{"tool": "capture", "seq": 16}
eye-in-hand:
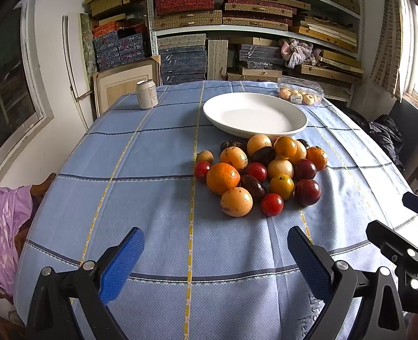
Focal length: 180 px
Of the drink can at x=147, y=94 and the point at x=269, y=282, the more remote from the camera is the drink can at x=147, y=94.
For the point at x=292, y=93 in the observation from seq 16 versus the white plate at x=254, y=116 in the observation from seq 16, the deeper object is the point at x=292, y=93 in the observation from seq 16.
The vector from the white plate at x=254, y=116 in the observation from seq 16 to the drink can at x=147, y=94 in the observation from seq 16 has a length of 32.9 centimetres.
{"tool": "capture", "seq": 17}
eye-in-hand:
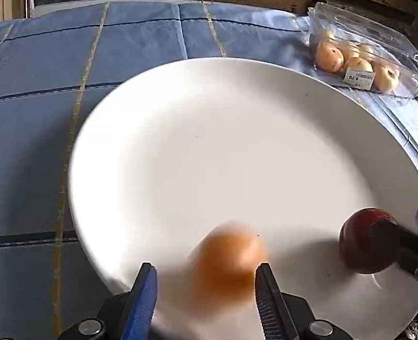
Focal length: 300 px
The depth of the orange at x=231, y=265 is 12.3 centimetres.
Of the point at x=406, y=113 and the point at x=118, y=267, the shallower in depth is the point at x=118, y=267.
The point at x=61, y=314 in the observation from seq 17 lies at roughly 13.5 centimetres from the camera.
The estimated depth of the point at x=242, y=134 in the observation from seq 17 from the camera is 24.3 centimetres.
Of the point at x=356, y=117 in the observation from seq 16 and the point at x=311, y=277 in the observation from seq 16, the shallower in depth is the point at x=311, y=277 in the observation from seq 16.
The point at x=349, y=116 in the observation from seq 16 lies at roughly 112.2 centimetres from the camera.
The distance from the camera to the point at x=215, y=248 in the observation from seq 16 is 19.8 centimetres.
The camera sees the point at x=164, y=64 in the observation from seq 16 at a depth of 127.2 centimetres.
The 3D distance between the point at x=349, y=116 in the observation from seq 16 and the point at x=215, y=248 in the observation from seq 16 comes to 162.1 centimetres.
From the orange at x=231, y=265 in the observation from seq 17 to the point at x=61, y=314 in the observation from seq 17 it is 9.9 centimetres.
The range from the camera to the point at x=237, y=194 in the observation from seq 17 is 20.2 centimetres.
